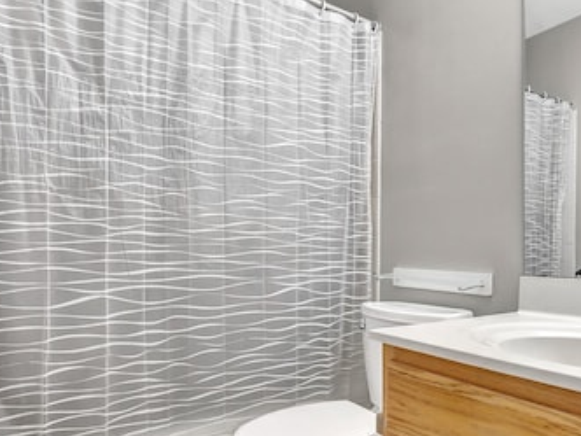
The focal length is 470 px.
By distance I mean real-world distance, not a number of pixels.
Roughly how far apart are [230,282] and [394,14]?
3.84 ft

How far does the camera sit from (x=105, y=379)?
1.40 metres

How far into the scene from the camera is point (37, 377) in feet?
4.37

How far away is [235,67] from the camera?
1653 mm

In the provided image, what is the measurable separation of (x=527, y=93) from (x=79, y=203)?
49.8 inches

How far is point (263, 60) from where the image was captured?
170 cm

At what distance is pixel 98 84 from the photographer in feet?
4.78

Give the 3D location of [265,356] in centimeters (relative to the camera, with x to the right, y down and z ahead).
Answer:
(-8, 49, 165)

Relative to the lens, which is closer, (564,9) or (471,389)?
(471,389)

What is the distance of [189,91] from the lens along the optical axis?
1.58 meters

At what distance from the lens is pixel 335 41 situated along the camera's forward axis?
1.84 m

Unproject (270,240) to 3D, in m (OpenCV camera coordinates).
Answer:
(-0.05, 0.08, 1.67)

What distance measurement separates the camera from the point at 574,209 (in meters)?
1.11

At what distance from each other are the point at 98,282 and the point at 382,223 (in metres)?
0.99

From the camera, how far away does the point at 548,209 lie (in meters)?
1.17

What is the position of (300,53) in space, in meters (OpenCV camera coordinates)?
(0.05, -0.59, 1.77)

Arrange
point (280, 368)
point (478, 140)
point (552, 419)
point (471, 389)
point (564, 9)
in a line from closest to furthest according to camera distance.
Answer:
1. point (552, 419)
2. point (471, 389)
3. point (564, 9)
4. point (478, 140)
5. point (280, 368)

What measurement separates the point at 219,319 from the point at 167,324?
0.16 m

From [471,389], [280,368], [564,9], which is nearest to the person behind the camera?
[471,389]

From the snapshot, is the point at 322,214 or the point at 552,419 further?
the point at 322,214

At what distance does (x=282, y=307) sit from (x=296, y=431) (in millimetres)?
500

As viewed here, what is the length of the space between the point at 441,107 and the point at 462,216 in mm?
385
